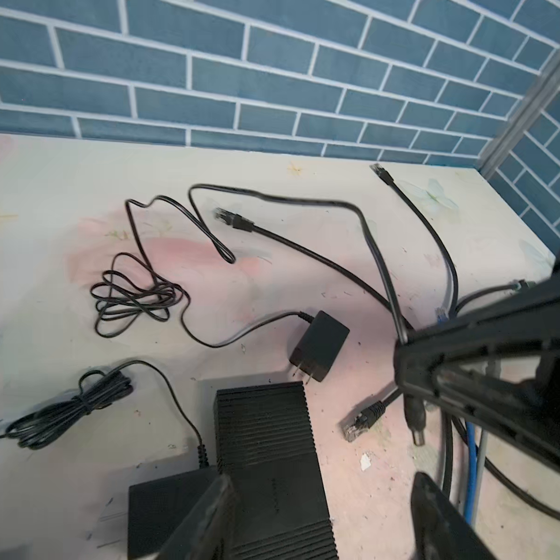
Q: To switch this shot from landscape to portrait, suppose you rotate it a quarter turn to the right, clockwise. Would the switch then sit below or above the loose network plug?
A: above
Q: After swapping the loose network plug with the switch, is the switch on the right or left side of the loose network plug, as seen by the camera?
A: right
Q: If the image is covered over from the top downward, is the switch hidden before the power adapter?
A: no
